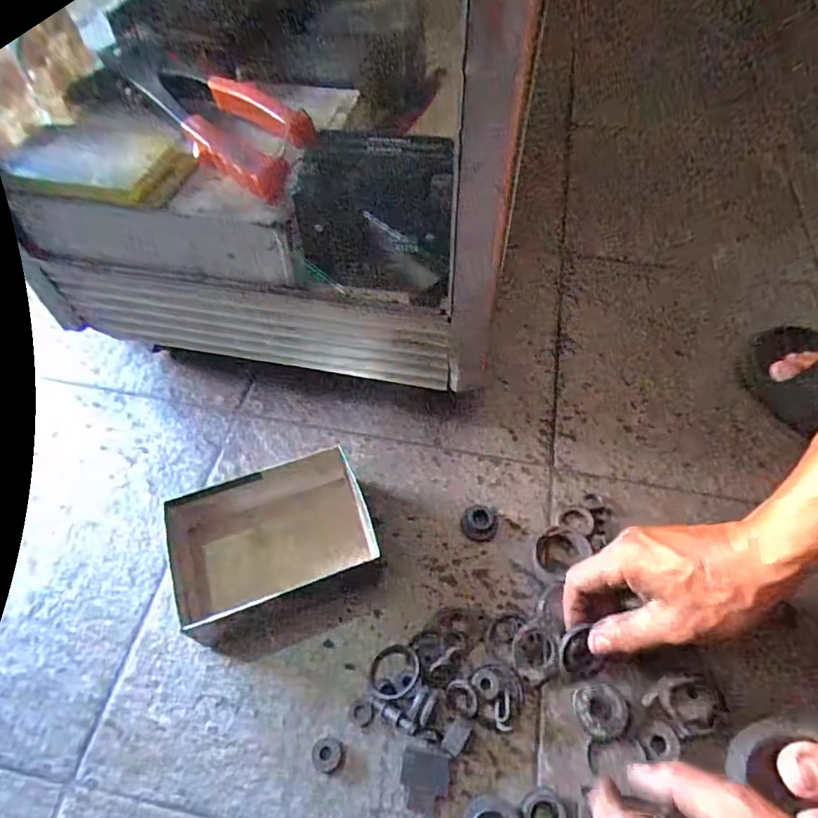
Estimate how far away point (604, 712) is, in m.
0.36
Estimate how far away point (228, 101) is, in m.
0.42
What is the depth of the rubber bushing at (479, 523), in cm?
45.4
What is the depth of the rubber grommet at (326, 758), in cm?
35.9
